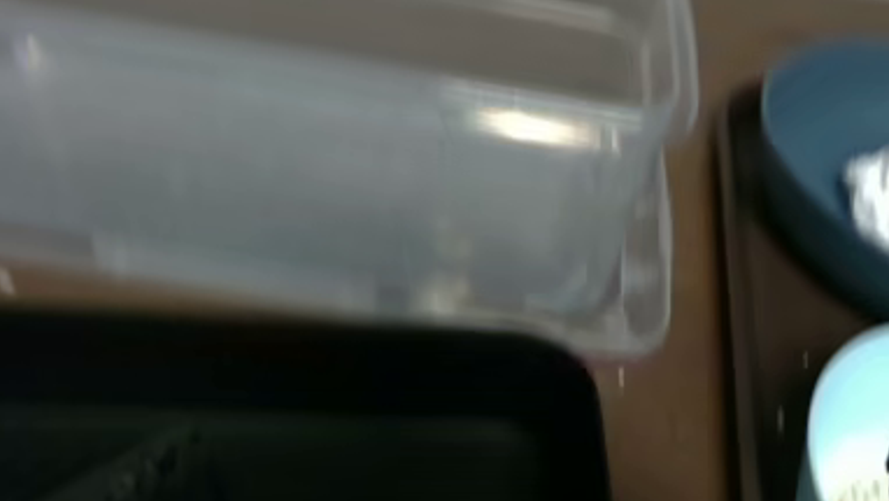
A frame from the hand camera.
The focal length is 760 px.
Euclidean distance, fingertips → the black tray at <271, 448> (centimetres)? 17.1
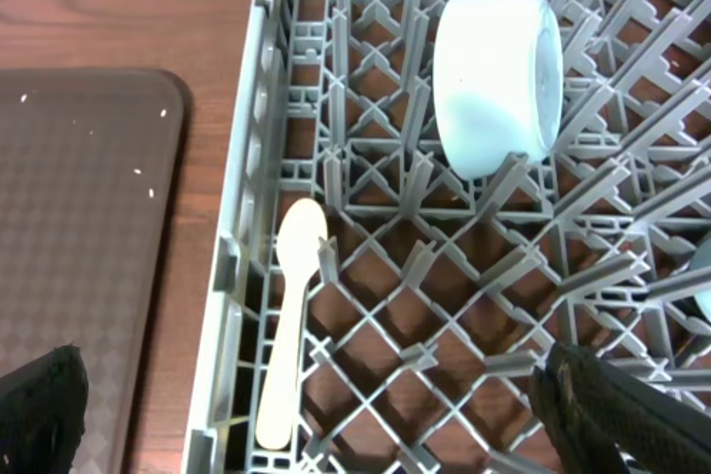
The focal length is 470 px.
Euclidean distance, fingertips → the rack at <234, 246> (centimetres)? 16.7
